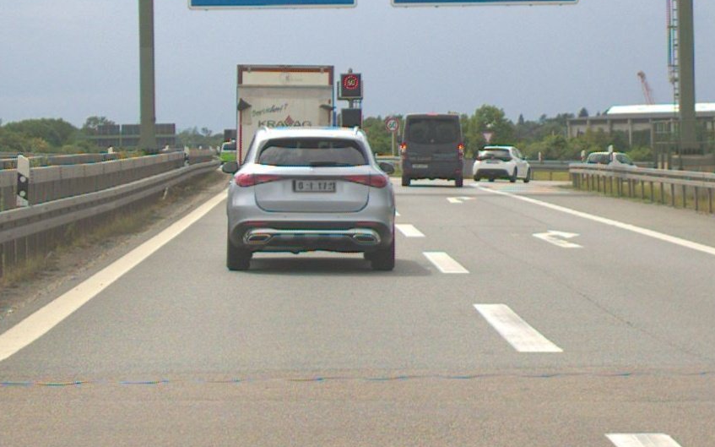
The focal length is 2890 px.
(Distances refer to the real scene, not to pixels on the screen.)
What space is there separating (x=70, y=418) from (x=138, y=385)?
2017 millimetres

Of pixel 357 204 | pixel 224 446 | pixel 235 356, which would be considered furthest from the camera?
pixel 357 204

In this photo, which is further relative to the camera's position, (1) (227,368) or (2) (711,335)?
(2) (711,335)

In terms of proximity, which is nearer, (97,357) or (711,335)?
(97,357)

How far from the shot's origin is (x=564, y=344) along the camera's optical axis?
67.9ft

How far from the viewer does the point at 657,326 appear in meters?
22.8

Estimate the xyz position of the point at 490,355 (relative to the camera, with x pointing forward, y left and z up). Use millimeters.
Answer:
(19624, -900, -886)

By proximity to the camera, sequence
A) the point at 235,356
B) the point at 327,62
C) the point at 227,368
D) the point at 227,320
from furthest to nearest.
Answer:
the point at 327,62 > the point at 227,320 > the point at 235,356 > the point at 227,368

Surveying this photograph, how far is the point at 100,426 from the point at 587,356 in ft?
19.1

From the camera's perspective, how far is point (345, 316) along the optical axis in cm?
2378

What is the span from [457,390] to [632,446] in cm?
312

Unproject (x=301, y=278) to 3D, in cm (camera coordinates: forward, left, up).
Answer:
(2940, 57, -55)

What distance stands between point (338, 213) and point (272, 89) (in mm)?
33777

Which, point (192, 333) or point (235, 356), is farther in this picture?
point (192, 333)

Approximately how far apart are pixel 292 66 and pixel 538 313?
40.5m

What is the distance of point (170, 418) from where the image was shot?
15049 millimetres

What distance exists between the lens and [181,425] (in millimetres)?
14723

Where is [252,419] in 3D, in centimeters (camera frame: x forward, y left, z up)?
(1515, 55, -102)

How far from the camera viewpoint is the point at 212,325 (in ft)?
74.1

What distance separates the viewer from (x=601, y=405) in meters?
15.9

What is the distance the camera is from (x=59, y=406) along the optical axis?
1572 centimetres

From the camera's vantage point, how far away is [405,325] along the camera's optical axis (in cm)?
2272

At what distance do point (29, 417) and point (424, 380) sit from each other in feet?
10.8
